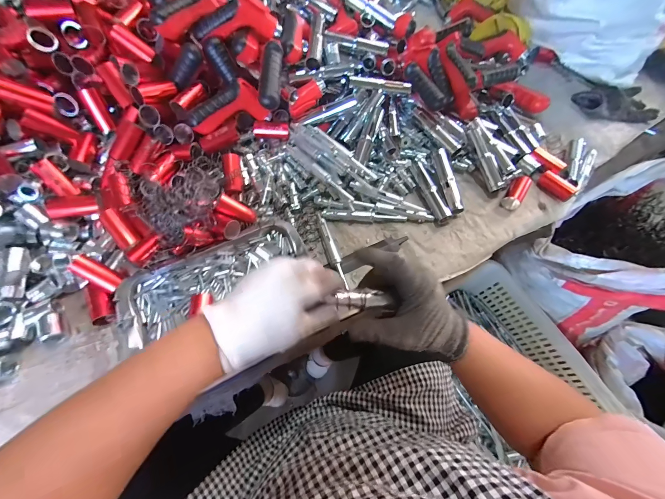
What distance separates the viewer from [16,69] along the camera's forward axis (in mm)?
442

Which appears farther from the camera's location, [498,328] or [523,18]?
[498,328]

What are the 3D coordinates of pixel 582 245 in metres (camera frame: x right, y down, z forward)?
(0.631, -0.010, 0.710)

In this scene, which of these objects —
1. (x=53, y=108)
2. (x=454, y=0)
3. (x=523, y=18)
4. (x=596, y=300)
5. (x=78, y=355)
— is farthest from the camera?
(x=454, y=0)

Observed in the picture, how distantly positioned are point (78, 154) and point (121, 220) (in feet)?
0.50

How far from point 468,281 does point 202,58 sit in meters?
0.93

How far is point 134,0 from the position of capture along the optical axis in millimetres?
482

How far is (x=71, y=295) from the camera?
1.385 feet

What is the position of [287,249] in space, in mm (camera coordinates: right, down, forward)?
(-71, 0, 446)

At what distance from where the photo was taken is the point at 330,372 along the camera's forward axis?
2.967 ft

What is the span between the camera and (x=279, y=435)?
493 mm

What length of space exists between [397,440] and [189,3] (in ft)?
2.20

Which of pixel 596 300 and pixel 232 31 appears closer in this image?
pixel 232 31

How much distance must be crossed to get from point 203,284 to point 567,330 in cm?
94.4

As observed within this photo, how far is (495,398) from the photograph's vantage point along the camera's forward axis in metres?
0.32

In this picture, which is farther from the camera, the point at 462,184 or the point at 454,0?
the point at 454,0

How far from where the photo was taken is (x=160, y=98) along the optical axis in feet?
1.48

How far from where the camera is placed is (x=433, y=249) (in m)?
0.47

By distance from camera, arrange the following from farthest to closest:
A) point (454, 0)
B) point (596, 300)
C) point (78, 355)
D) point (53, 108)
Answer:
1. point (454, 0)
2. point (596, 300)
3. point (53, 108)
4. point (78, 355)

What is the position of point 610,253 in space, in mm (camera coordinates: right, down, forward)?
(671, 10, 680)

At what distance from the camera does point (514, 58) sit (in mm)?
708

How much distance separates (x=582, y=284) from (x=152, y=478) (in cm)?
90.3

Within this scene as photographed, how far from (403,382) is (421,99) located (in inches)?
21.38
